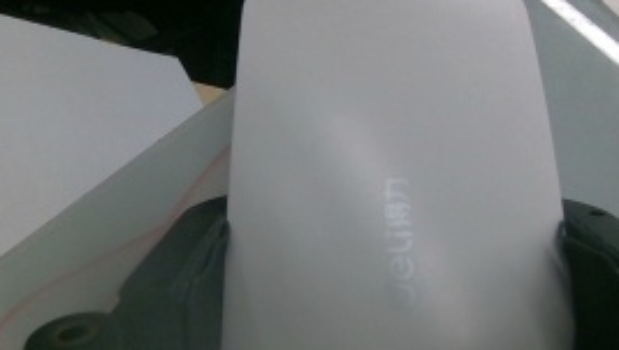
the eraser at pixel x=395, y=237 depth - 8.5 cm
camera-to-point at x=277, y=195 distance - 8.9 cm
the point at x=110, y=100 range from camera - 42.9 cm
distance between the eraser at pixel x=395, y=237 and the point at x=158, y=126 - 39.2 cm
farther item, the point at x=481, y=119 vs the point at x=158, y=126 - the point at x=158, y=126
